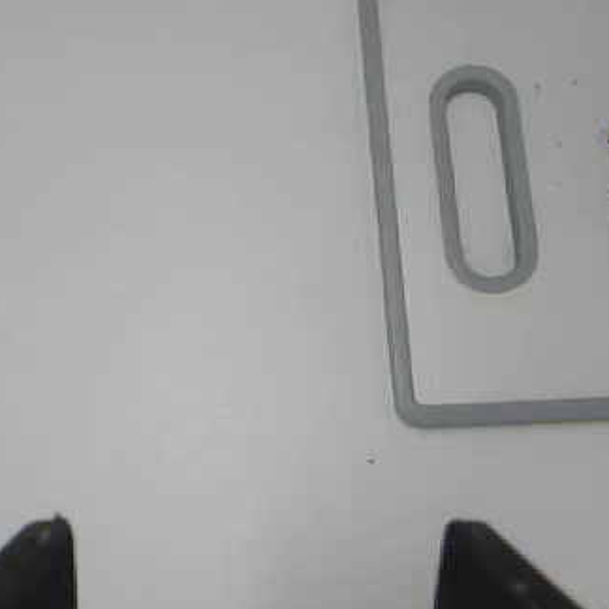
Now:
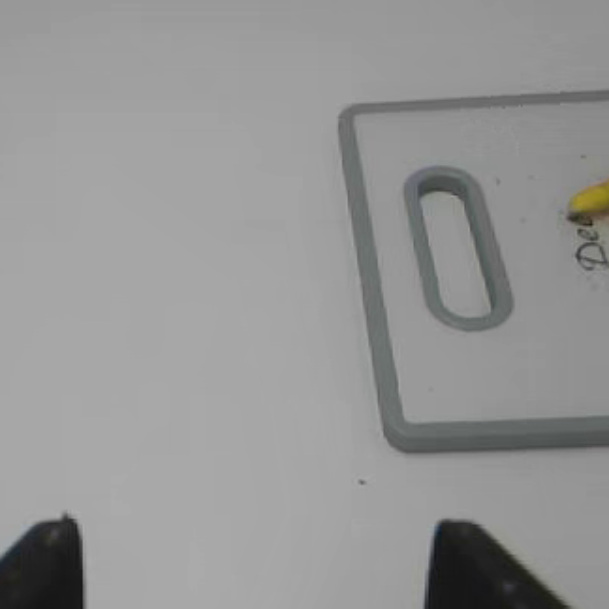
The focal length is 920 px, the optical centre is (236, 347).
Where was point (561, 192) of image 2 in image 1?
[606, 106]
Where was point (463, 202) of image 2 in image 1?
[495, 110]
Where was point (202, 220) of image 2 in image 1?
[206, 135]
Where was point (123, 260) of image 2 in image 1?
[122, 190]
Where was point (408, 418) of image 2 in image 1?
[419, 398]
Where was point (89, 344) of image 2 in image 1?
[92, 299]
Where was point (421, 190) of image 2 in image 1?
[449, 95]
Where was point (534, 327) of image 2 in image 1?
[557, 287]
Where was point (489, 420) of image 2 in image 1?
[500, 398]
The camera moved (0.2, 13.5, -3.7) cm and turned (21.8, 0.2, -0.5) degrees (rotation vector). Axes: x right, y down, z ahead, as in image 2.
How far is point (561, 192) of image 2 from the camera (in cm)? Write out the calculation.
Match in image 1: (606, 106)
Lens distortion: small
Without the rotation = (606, 106) rotated by (-21.8, -0.2, 0.5) degrees = (594, 465)
Shift in y = 465 - 192 = 273 px
Pixels from centre = 465 - 347 = 118 px
Depth = (focal length · move down - pixels from centre · move ahead) / shift = (920 · 13.5 - 118 · (-3.7)) / 273 = (12420 - (-436.6)) / 273 = 12856.6 / 273 = 47.1 cm
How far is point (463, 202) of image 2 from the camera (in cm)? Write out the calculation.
Match in image 1: (495, 110)
Lens distortion: small
Without the rotation = (495, 110) rotated by (-21.8, -0.2, 0.5) degrees = (486, 468)
Shift in y = 468 - 202 = 266 px
Pixels from centre = 468 - 347 = 121 px
Depth = (focal length · move down - pixels from centre · move ahead) / shift = (920 · 13.5 - 121 · (-3.7)) / 266 = (12420 - (-447.7)) / 266 = 12867.7 / 266 = 48.4 cm
